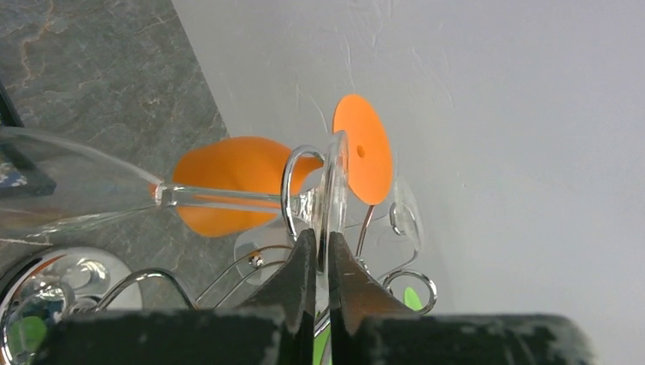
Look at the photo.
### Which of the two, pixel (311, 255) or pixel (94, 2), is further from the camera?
Pixel (94, 2)

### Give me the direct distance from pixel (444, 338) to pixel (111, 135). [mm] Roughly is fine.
510 millimeters

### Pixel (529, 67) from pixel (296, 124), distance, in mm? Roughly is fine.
373 millimeters

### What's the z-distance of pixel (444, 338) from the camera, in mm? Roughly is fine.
31 millimeters

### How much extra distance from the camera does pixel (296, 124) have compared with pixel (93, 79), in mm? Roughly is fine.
212 millimeters

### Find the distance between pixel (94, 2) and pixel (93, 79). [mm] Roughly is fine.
107 millimeters

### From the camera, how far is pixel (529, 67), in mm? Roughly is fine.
512 millimeters

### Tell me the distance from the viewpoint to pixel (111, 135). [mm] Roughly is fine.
459 millimeters

